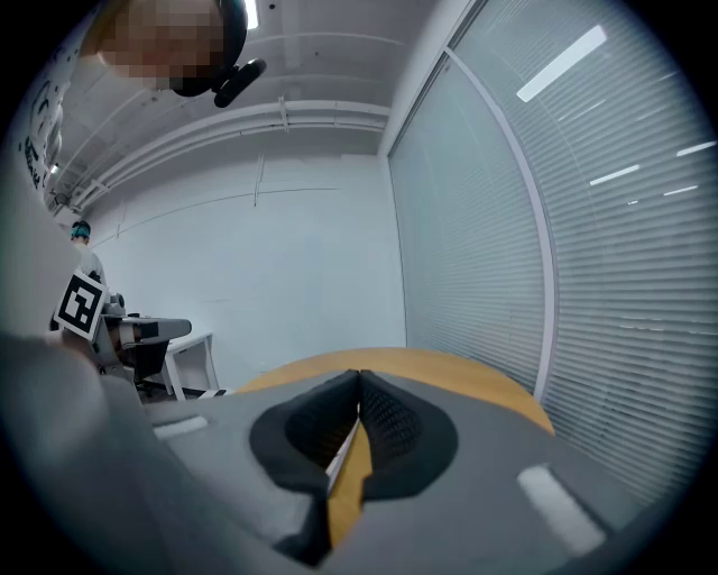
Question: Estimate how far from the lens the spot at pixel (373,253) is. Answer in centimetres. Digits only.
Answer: 167

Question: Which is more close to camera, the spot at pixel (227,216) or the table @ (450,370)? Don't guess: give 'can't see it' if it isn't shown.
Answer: table @ (450,370)

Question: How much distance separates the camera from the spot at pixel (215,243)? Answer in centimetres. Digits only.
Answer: 141

